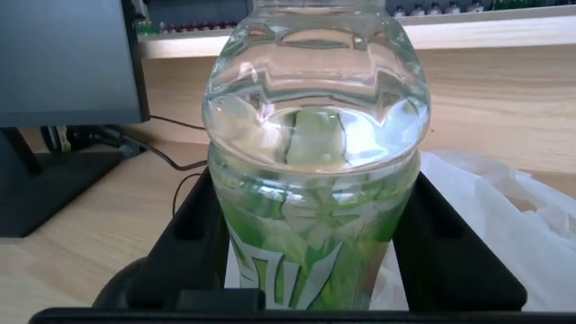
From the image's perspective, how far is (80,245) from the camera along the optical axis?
30.3cm

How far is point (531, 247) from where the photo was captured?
0.628 feet

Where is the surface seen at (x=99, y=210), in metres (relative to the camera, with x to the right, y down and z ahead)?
(-0.223, 0.055, 0.354)

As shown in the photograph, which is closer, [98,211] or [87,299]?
[87,299]

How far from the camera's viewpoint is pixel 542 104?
1.055 ft

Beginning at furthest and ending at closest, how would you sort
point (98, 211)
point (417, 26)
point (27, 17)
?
1. point (98, 211)
2. point (27, 17)
3. point (417, 26)

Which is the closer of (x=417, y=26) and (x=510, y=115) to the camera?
(x=417, y=26)

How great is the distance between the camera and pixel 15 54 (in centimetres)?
30.3

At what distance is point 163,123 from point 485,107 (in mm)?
455

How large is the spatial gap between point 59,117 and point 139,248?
6.55 inches

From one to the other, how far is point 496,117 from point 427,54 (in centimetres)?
10.7

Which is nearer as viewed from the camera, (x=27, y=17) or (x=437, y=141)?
(x=27, y=17)

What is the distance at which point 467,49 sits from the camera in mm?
320

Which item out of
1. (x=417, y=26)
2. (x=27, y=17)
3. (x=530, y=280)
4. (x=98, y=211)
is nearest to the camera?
(x=530, y=280)

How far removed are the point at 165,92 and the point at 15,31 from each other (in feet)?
0.61

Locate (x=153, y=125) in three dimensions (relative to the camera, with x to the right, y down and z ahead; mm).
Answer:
(-224, -63, 500)

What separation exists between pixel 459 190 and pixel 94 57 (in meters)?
0.35

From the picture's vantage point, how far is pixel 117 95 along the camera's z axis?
0.992ft

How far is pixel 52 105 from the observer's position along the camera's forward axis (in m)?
0.31

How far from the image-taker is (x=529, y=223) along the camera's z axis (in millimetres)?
199

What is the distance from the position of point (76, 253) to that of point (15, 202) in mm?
148

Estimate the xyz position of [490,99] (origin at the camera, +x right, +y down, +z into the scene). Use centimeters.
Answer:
(22.7, -7.2, 33.4)

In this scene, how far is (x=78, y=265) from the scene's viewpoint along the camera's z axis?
27.9 cm
